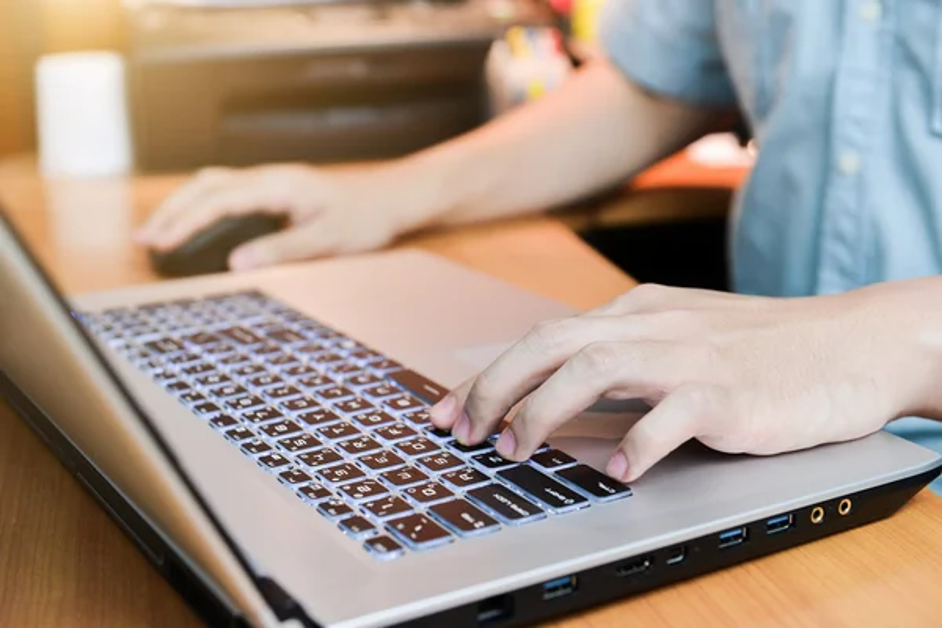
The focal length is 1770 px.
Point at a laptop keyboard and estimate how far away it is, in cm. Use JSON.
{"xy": [343, 423], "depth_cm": 79.1}
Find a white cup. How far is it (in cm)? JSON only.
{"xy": [82, 115], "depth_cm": 136.9}
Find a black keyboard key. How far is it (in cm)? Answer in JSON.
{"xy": [544, 489], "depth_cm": 73.3}
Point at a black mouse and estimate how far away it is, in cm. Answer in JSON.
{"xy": [214, 245], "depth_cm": 109.0}
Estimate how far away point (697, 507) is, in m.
0.73
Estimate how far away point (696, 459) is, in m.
0.77
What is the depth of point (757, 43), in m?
1.12
